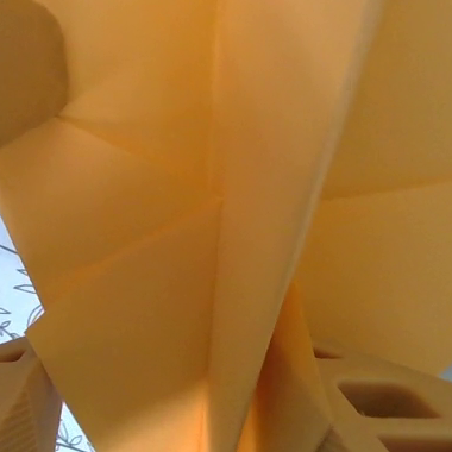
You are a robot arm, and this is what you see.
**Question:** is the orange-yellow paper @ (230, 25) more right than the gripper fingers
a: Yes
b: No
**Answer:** a

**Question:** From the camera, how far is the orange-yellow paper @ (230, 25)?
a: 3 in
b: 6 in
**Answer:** a

